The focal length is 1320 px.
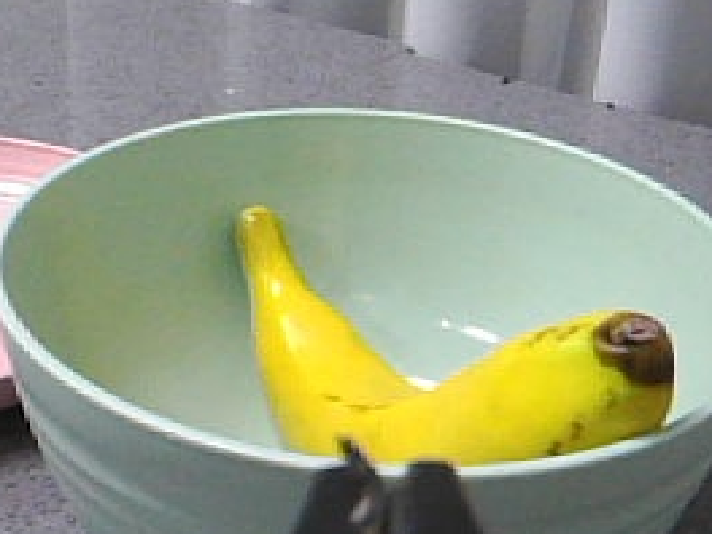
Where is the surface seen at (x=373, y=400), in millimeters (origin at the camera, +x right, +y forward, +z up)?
(5, 368, -37)

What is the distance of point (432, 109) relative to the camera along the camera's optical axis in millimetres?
711

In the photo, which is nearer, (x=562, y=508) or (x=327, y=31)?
(x=562, y=508)

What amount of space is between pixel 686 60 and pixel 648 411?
478mm

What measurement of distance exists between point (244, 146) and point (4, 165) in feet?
0.55

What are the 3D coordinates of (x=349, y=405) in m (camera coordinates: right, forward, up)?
(-0.002, 0.365, -0.038)

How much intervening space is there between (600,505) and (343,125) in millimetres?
192

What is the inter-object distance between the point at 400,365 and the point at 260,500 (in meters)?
0.16

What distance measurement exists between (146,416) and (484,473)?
2.68 inches

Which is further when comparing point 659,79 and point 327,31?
point 327,31

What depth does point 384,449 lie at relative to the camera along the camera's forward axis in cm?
33.0

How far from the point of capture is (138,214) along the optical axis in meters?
0.40

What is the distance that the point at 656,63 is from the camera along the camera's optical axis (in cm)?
71.7

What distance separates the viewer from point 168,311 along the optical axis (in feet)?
1.34

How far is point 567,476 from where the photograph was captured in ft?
0.87

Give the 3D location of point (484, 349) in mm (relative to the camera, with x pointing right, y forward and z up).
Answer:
(41, 425, -26)

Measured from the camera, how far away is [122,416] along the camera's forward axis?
26.9 cm

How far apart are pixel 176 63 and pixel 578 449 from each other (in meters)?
0.51

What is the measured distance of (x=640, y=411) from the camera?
0.27 m

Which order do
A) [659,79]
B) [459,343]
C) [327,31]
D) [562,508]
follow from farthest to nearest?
[327,31]
[659,79]
[459,343]
[562,508]

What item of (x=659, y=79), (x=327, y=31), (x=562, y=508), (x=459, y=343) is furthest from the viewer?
(x=327, y=31)

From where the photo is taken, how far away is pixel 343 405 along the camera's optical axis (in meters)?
0.37

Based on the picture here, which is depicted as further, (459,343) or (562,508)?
(459,343)
